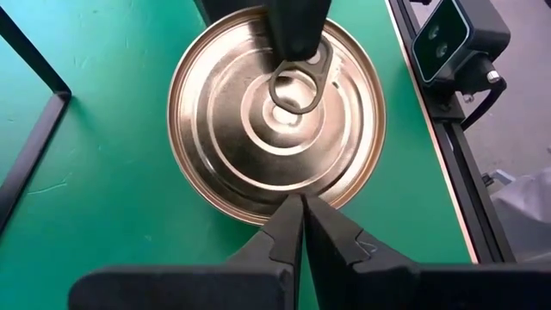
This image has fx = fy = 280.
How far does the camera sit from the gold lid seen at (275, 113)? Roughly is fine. 0.12 m.
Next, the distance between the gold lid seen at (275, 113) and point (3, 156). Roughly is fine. 0.15 m.
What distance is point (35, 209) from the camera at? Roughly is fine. 0.14 m.
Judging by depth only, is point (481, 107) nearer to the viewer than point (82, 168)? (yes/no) No.
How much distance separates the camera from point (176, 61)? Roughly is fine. 0.19 m.
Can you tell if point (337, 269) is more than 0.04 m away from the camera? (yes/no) Yes.
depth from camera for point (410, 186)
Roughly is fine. 0.16 m.
